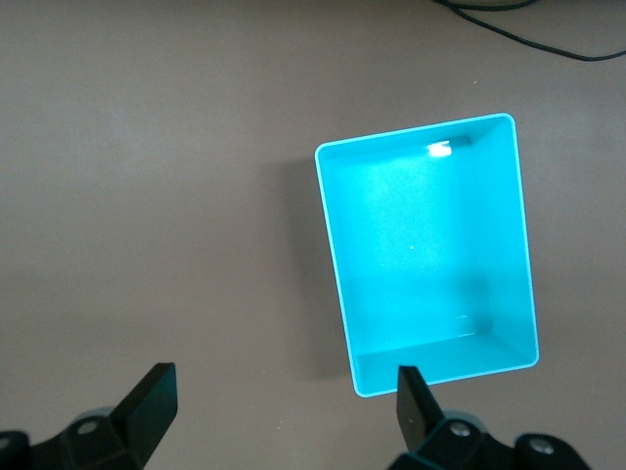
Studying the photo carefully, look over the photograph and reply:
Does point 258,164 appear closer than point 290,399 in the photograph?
Yes

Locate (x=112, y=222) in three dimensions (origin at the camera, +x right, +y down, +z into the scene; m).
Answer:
(-0.292, -0.020, 0.544)

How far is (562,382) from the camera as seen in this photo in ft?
1.935

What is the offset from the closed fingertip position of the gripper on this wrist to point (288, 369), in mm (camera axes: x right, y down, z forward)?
(-31, 143, 413)

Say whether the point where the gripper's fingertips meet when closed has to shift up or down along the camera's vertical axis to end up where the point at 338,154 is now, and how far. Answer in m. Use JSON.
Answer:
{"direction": "up", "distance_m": 0.170}

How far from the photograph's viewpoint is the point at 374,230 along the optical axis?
554mm

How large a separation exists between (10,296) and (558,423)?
86.4cm

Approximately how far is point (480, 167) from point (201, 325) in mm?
462

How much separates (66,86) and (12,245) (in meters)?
0.241

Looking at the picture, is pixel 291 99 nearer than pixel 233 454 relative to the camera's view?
Yes

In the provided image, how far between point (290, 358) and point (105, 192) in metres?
0.365

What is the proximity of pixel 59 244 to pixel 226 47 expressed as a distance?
37.0cm

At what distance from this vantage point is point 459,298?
0.568 m

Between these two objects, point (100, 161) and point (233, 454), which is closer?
point (100, 161)

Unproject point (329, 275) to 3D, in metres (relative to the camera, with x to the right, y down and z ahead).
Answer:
(0.020, 0.058, 0.562)

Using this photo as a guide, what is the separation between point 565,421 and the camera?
59.7 centimetres

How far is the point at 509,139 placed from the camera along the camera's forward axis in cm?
45.0

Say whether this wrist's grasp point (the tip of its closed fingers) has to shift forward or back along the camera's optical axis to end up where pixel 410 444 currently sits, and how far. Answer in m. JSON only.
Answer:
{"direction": "back", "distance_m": 0.037}

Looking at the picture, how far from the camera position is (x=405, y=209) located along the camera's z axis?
21.73 inches

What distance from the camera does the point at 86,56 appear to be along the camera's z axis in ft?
1.697

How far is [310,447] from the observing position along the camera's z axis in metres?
0.592

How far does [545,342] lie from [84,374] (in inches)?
27.87

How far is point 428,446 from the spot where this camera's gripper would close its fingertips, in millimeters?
77

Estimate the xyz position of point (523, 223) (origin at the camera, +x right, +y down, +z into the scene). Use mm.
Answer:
(248, -15, 447)

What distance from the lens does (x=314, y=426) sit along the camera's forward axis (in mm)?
588
